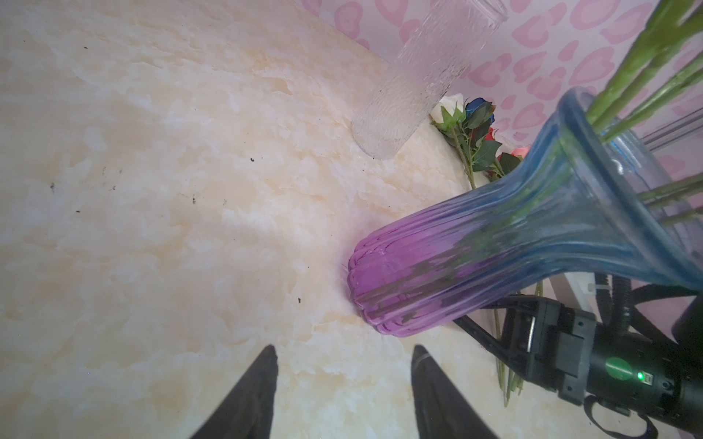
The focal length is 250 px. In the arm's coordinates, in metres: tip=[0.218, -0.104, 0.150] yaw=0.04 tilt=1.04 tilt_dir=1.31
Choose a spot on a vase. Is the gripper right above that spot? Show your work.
Vase: at (562, 217)
Where the gripper would land: (261, 364)
Gap right in the image ≈ 0.086 m
Gap up in the image ≈ 0.053 m
Image right, in the arm's axes = (cos(yaw), sin(yaw)) = (cos(0.04), sin(0.04)) = (0.999, 0.040)
Image up, in the arm's axes = (-sin(yaw), cos(yaw)) = (-0.040, 0.999)
Move = gap right × image right + gap up × image up = 0.086 × (0.999, 0.040) + 0.053 × (-0.040, 0.999) = (0.084, 0.056) m
Target = tip + move = (0.218, -0.104) + (0.084, 0.056) = (0.302, -0.048) m
Length of the move = √(0.084² + 0.056²) = 0.101 m
Lined up (within 0.02 m)? 0.101 ≥ 0.02, so no
